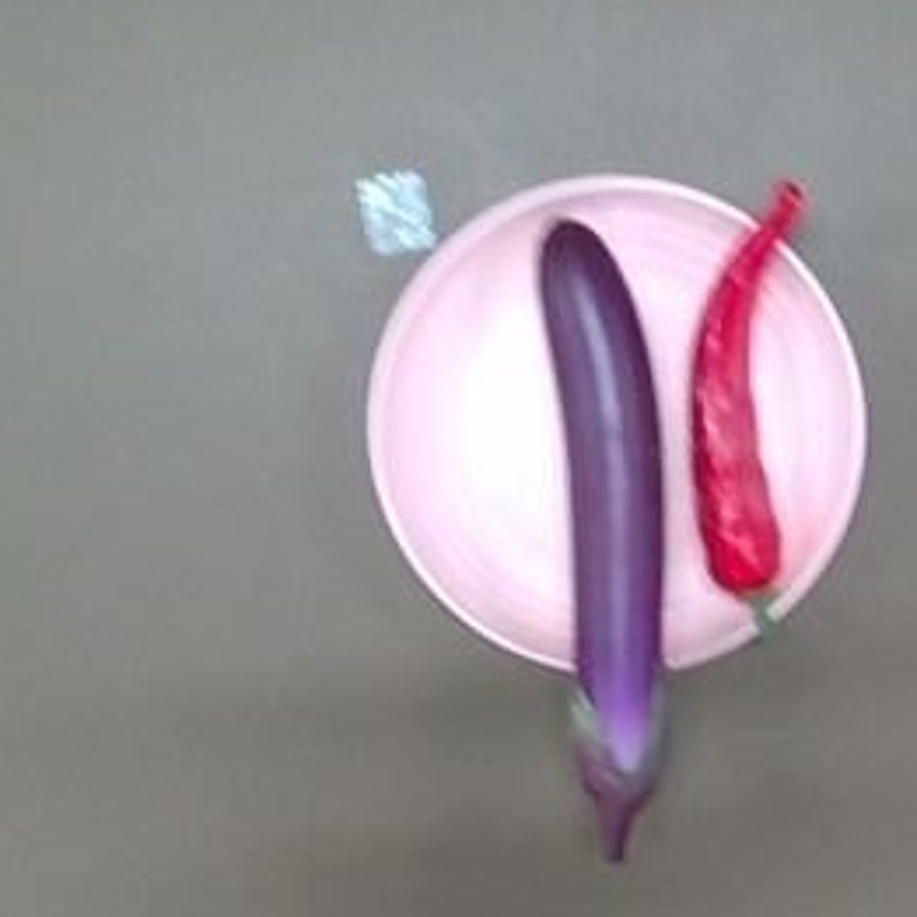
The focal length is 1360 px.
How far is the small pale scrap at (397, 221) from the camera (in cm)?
53.4
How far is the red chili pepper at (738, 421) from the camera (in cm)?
53.2
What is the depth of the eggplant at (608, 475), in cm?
52.7
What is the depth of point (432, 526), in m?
0.557
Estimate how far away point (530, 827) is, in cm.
59.9
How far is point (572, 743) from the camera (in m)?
0.592
